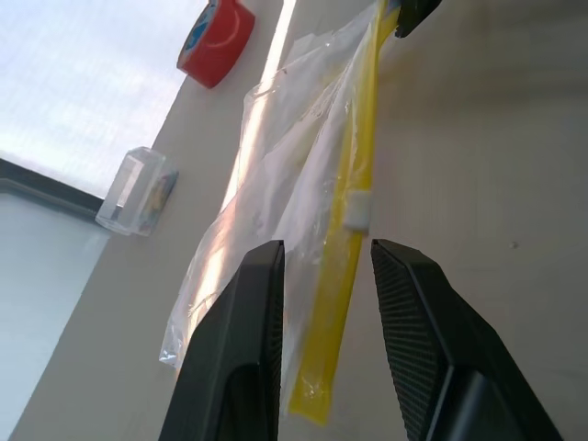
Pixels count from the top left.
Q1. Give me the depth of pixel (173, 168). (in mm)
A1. I'd say 445mm.

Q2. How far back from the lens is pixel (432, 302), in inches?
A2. Looks like 2.8in.

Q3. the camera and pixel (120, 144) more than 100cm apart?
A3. No.

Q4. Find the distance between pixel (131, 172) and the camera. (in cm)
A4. I'd say 48.9cm.

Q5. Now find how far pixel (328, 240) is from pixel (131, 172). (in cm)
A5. Around 45.2cm, point to point.

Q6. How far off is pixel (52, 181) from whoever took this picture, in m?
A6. 0.750m or so.

